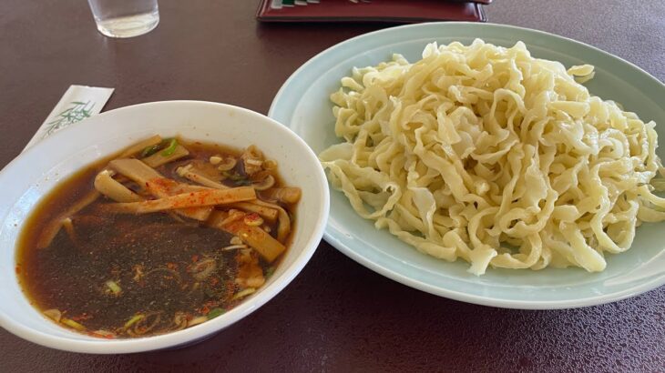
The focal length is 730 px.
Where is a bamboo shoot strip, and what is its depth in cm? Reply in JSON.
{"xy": [185, 201], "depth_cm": 37.3}
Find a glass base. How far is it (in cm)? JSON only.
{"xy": [128, 25], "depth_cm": 63.2}
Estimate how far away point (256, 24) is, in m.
0.66
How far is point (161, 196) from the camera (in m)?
0.38
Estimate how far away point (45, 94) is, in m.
0.56
